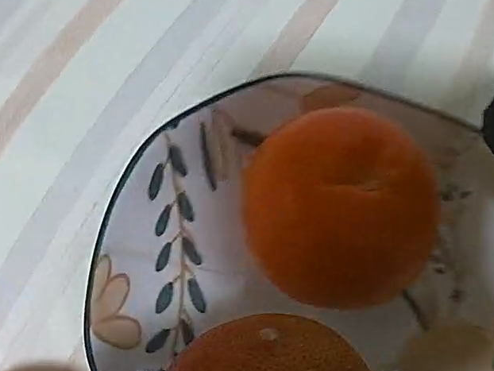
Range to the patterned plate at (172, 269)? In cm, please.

I'd say 16.7 cm.

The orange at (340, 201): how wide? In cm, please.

Somewhere near 6.0 cm.

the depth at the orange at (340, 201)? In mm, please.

Somewhere near 132 mm.

